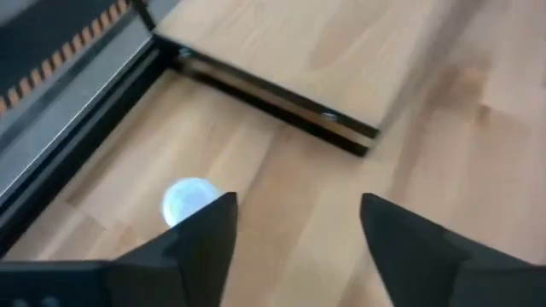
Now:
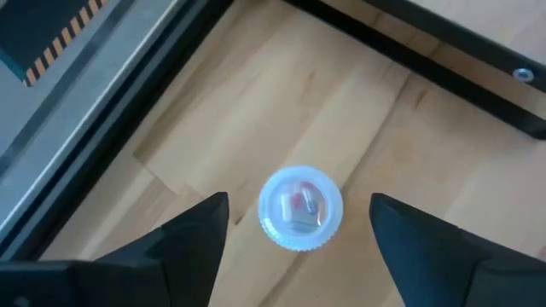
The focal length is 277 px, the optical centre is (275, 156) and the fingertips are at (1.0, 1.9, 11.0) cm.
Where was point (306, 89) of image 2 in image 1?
[209, 139]
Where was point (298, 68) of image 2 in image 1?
[203, 125]
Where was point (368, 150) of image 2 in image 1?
[255, 177]
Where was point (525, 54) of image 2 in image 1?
[327, 104]
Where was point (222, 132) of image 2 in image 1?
[145, 175]
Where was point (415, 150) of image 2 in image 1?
[287, 173]
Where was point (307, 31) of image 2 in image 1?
[211, 98]
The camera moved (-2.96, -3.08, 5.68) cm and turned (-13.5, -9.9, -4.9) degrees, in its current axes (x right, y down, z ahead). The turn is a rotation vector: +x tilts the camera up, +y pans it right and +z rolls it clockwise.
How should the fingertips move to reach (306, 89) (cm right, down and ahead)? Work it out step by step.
Match in image 1: (209, 139)
Lens distortion: small
Without the rotation = (209, 139) rotated by (13.5, 9.9, 4.9) degrees = (261, 69)
Disparity in x = 261 - 306 = -45 px
Pixels from centre = 261 - 275 = -14 px
Depth = (focal length · move right - pixels from centre · move ahead) / disparity = (277 · (-2.96) - (-14) · 5.68) / (-45) = (-819.92 - (-79.52)) / (-45) = -740.4 / (-45) = 16.5 cm
Right of the camera = (x - centre x) · depth / focal length = (306 - 275) · 16.5 / 277 = 1.8 cm
Down from the camera = (y - centre y) · depth / focal length = (89 - 156) · 16.5 / 277 = -4.0 cm
Offset = (right, down, depth) - fingertips = (1.8, -4.0, 16.5) - (1.0, 1.9, 11.0) = (0.8, -5.9, 5.5) cm
Between the fingers? no
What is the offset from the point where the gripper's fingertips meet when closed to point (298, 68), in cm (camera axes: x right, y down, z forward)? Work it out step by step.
Match in image 1: (203, 125)
Lens distortion: small
Without the rotation = (203, 125) rotated by (13.5, 9.9, 4.9) degrees = (256, 53)
Disparity in x = 256 - 298 = -42 px
Pixels from centre = 256 - 275 = -19 px
Depth = (focal length · move right - pixels from centre · move ahead) / disparity = (277 · (-2.96) - (-19) · 5.68) / (-42) = (-819.92 - (-107.92)) / (-42) = -712 / (-42) = 17.0 cm
Right of the camera = (x - centre x) · depth / focal length = (298 - 275) · 17.0 / 277 = 1.4 cm
Down from the camera = (y - centre y) · depth / focal length = (68 - 156) · 17.0 / 277 = -5.4 cm
Offset = (right, down, depth) - fingertips = (1.4, -5.4, 17.0) - (1.0, 1.9, 11.0) = (0.4, -7.3, 6.0) cm
Between the fingers? no
